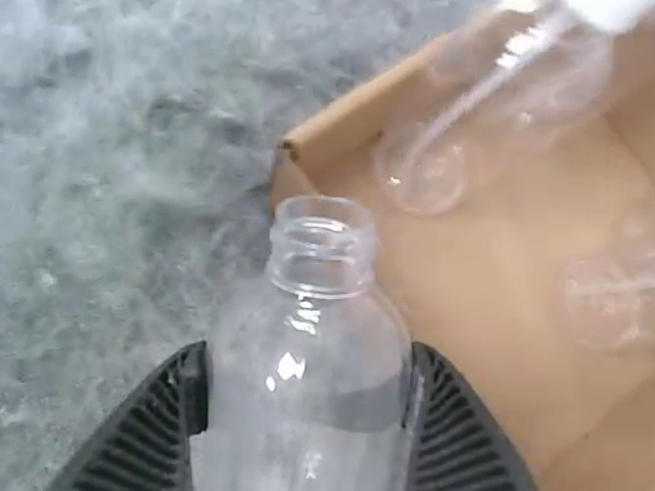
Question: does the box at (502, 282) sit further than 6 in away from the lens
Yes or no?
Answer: Yes.

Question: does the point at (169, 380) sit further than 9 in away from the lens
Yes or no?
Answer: No.

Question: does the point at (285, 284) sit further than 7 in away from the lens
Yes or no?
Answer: No.

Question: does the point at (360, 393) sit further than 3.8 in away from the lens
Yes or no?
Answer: Yes.

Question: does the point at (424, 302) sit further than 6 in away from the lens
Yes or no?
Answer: Yes.

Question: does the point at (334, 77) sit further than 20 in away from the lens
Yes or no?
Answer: No.

